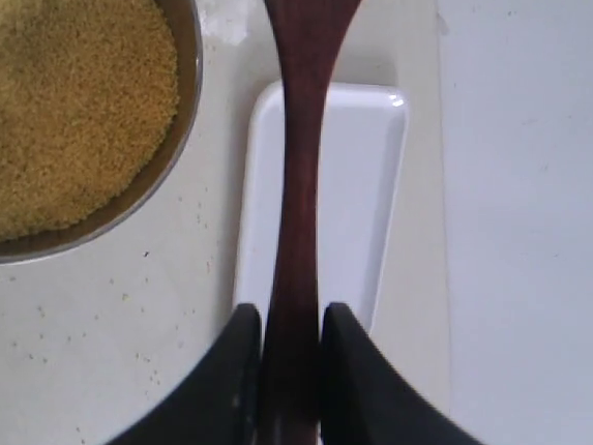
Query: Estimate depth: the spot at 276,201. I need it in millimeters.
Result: From the lens, the spot at 276,201 is about 367 mm away.
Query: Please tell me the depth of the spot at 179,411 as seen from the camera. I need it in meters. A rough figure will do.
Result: Seen from the camera, the spot at 179,411 lies at a depth of 0.07 m.
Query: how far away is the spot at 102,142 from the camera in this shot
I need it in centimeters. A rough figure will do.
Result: In camera coordinates, the spot at 102,142 has a depth of 21 cm.
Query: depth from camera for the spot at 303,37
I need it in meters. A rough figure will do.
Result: From the lens, the spot at 303,37 is about 0.10 m away.
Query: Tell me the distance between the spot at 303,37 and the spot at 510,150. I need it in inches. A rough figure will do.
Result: The real-world distance between the spot at 303,37 and the spot at 510,150 is approximately 18 in.
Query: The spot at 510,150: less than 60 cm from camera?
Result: Yes
